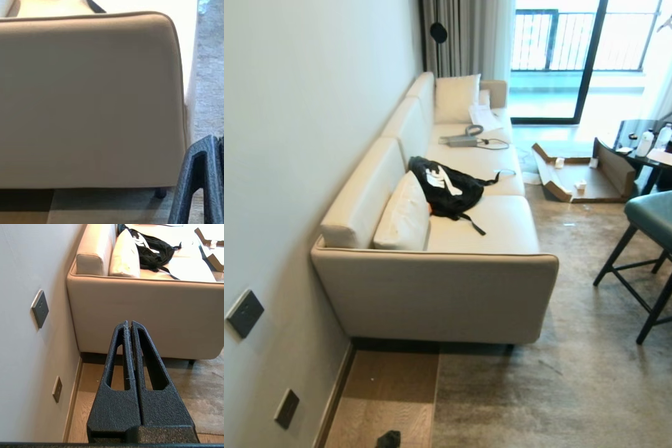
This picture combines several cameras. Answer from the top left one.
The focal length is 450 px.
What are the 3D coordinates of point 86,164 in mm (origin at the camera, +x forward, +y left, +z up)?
(1172, 64, -139)

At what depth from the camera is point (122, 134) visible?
3.501ft

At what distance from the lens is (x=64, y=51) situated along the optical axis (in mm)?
917

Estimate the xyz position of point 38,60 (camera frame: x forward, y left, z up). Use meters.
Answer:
(0.942, 0.141, 0.099)

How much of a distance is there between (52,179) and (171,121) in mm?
403

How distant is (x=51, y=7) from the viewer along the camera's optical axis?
4.583ft

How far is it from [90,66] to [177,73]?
0.176m

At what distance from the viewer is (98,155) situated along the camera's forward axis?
113.7cm

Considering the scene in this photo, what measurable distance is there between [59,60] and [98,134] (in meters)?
0.225

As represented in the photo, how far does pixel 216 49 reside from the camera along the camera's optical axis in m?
1.786

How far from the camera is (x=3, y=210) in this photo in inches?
56.20

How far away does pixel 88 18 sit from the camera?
874 millimetres

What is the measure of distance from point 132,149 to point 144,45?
31.4 centimetres

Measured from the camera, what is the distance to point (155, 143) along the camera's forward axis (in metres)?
1.072

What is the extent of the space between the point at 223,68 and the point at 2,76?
0.968 m

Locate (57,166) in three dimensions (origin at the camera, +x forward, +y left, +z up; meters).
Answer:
(1.194, 0.140, -0.145)

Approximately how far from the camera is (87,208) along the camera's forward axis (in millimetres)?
1363
